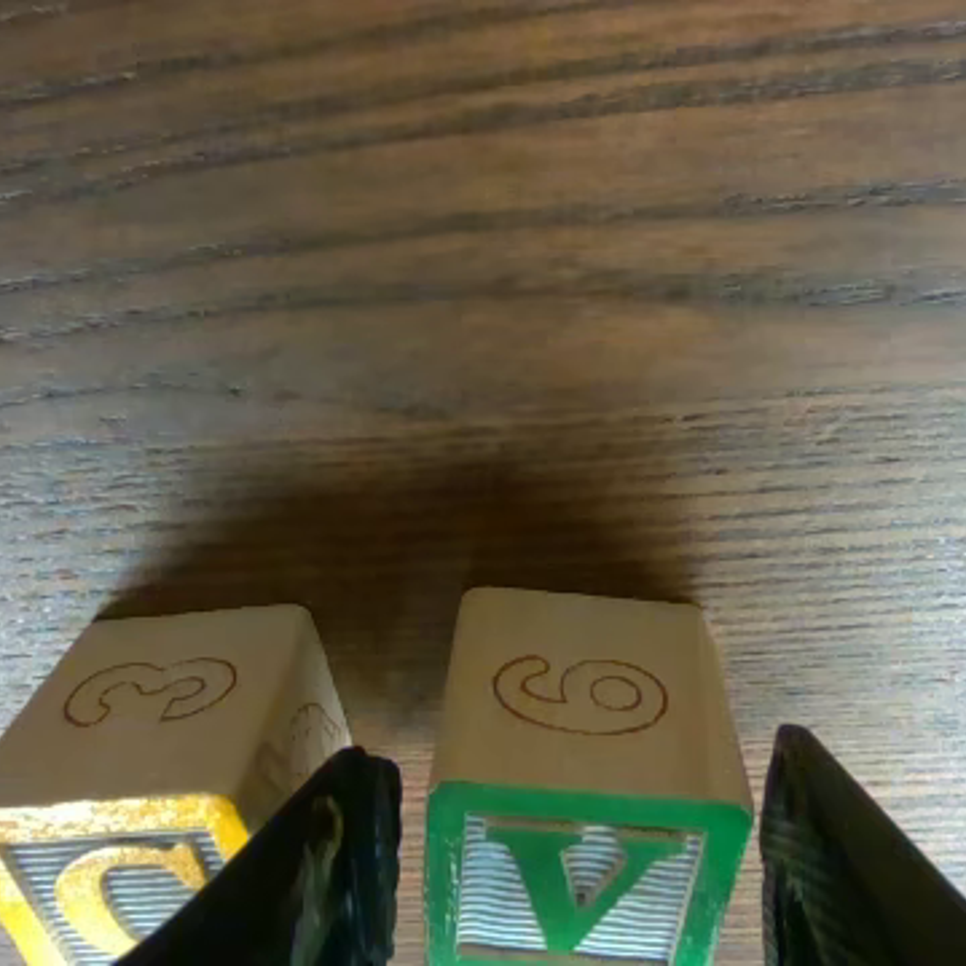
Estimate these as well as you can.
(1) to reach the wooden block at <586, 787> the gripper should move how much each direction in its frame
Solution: For the tool tip to get to the wooden block at <586, 787>, move it 0.4cm right, 1.2cm up and 1.1cm back.
